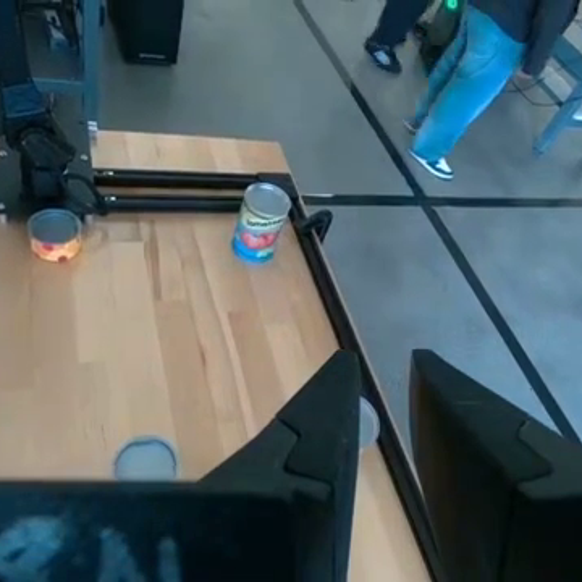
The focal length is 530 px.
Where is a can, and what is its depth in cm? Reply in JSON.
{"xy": [265, 199], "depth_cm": 74.9}
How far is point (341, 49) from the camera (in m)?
3.353
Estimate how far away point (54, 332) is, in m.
0.623
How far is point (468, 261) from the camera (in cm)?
238.5
